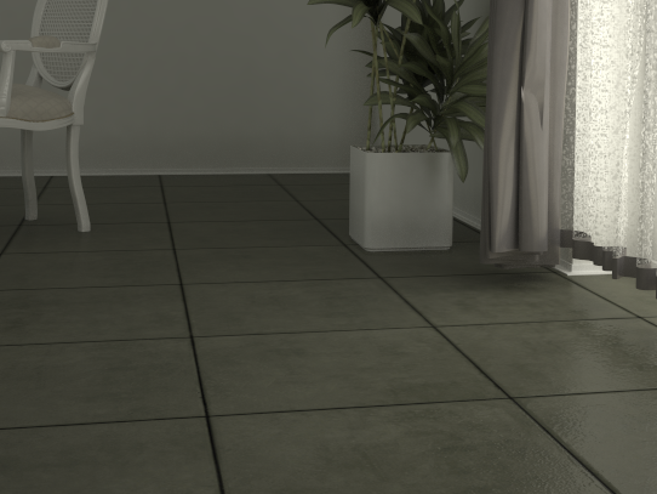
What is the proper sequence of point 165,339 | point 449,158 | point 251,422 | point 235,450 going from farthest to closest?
1. point 449,158
2. point 165,339
3. point 251,422
4. point 235,450

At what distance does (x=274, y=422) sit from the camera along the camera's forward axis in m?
2.11

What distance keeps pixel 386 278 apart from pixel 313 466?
1.55m

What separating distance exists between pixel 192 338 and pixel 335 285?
27.5 inches

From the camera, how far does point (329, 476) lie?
1.86m

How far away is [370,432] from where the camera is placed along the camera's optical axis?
2.06m

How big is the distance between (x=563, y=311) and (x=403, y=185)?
100cm

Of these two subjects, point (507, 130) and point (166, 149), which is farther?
point (166, 149)

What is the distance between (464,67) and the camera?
3692mm

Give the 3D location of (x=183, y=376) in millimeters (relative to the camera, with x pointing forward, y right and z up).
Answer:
(2400, -311, -274)

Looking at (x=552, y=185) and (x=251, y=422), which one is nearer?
(x=251, y=422)

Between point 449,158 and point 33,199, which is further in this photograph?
point 33,199

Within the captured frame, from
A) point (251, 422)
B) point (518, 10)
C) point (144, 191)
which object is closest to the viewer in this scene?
point (251, 422)

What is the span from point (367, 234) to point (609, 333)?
126cm

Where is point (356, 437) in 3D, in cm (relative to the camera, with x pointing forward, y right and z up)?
(204, 5, -34)

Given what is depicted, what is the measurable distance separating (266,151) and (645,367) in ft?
13.2

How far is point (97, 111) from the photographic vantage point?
6.06 m

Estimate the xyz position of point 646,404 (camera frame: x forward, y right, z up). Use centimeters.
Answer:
(222, 65, -32)

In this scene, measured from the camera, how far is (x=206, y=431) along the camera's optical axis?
6.79ft

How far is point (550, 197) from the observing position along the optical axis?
3308 millimetres

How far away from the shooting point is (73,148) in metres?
4.17

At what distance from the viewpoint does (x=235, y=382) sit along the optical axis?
236 centimetres

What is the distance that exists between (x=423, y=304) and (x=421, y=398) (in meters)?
0.83
